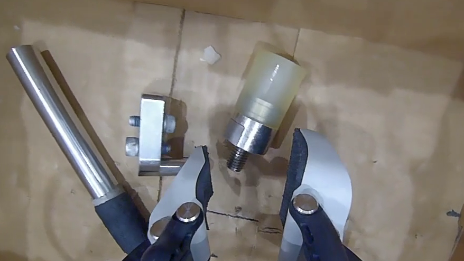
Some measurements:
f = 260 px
how long the metal rod at pixel (40, 85) is? I need it in centimetres. 8.6 cm
